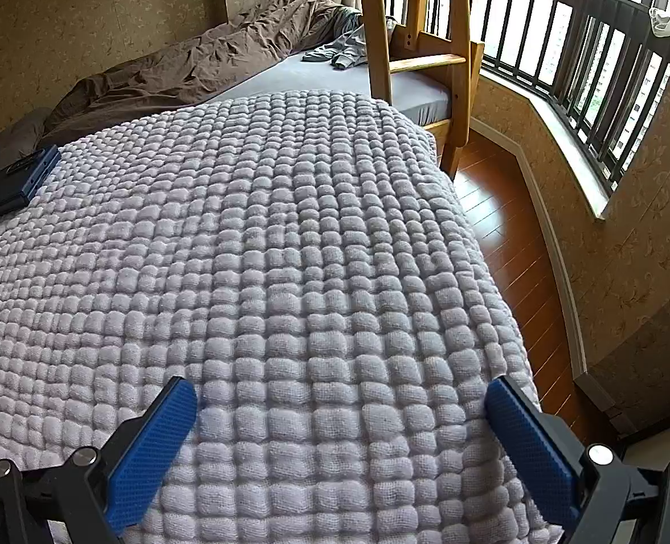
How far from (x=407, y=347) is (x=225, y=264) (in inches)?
3.16

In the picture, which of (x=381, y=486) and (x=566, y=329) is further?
(x=566, y=329)

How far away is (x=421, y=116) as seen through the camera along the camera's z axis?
46.63 inches

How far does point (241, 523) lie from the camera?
0.270 ft

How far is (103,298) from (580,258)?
1290mm

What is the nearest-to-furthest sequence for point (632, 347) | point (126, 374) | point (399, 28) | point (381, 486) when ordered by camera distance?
point (381, 486)
point (126, 374)
point (632, 347)
point (399, 28)

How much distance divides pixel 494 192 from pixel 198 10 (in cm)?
213.3

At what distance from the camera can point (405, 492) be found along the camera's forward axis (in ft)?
0.292

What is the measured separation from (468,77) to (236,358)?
1362 mm

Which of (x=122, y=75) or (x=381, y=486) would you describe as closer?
(x=381, y=486)

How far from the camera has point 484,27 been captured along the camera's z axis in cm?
149.7

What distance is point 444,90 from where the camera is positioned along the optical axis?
48.04 inches

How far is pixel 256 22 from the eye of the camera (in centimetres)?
152.0

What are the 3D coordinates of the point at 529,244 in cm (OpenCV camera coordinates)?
(78.5, -12.1, 127.8)

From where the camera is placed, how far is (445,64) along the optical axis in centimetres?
104.4

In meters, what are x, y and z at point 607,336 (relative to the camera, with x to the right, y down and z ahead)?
(0.777, 0.174, 0.778)

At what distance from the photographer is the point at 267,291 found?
134mm

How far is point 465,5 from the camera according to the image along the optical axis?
907 mm

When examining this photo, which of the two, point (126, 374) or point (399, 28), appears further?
point (399, 28)

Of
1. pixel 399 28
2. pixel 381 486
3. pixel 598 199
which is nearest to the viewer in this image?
pixel 381 486

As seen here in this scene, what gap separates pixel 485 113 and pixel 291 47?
3.474 feet

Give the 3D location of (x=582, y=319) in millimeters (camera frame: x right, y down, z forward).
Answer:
(804, 147, 940)

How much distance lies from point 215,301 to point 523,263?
4.354 ft
